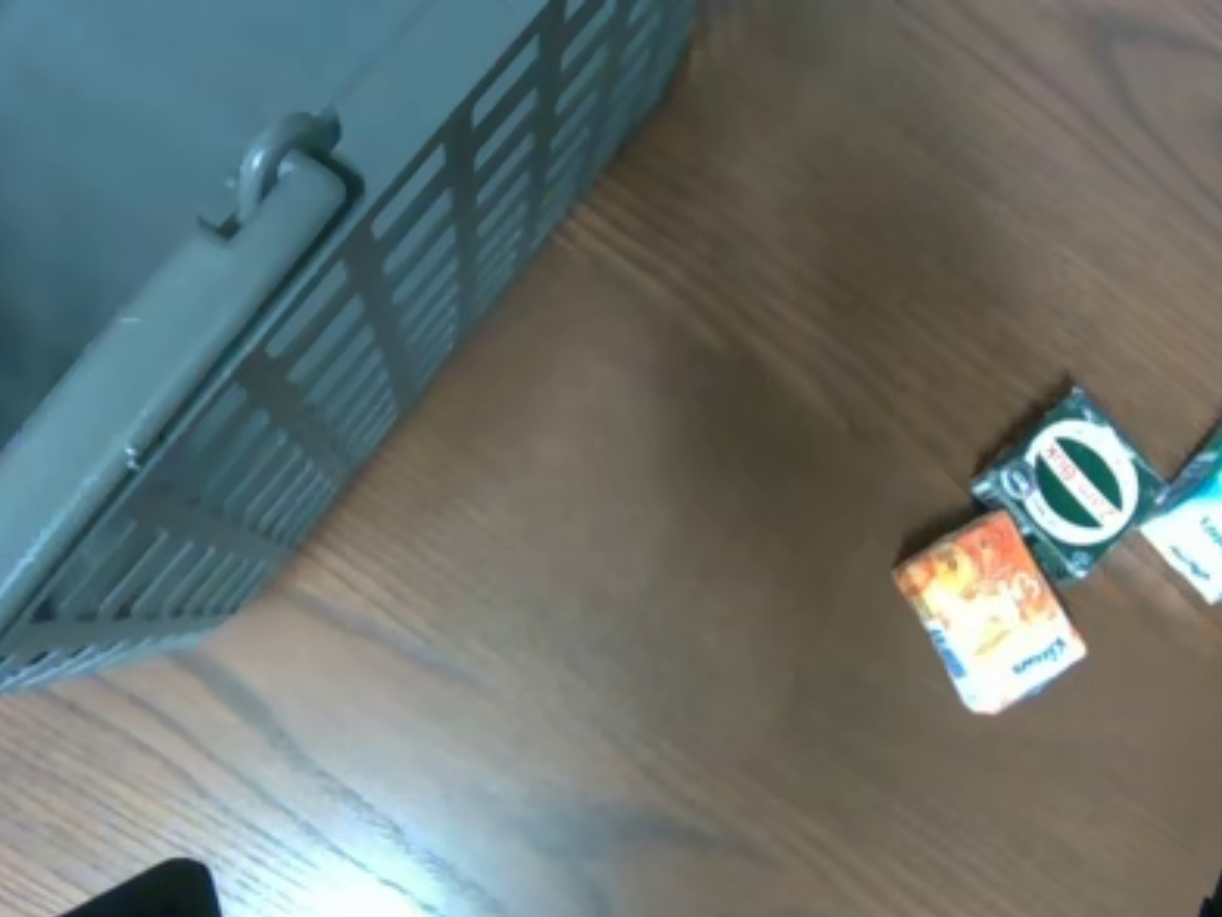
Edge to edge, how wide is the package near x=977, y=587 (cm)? 5 centimetres
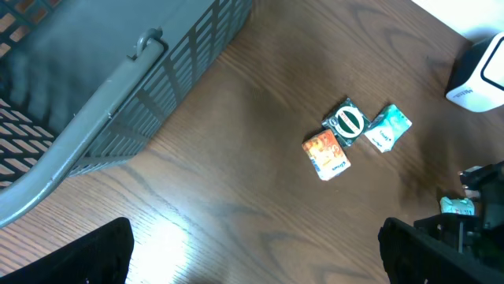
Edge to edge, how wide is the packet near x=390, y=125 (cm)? 5 centimetres
